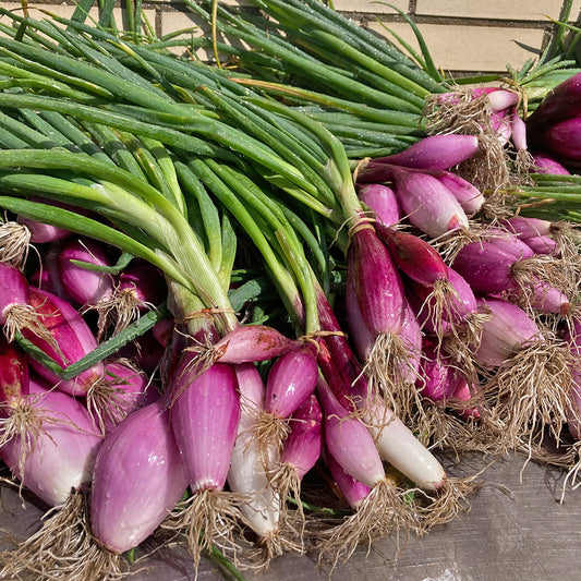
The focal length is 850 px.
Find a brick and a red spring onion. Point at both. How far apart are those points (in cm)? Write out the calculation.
Brick: at (472, 45), depth: about 100.5 cm
Red spring onion: at (205, 449), depth: about 49.4 cm
Difference across the image: about 46.4 cm
Depth difference = 100.5 - 49.4 = 51.1 cm
Distance = sqrt(difference across the image^2 + depth difference^2) = sqrt(46.4^2 + 51.1^2) = 69.0 cm
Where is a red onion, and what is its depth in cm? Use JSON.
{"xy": [254, 465], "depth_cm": 53.0}
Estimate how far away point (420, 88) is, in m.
0.782
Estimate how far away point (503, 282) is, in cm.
60.5
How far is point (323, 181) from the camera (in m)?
0.640
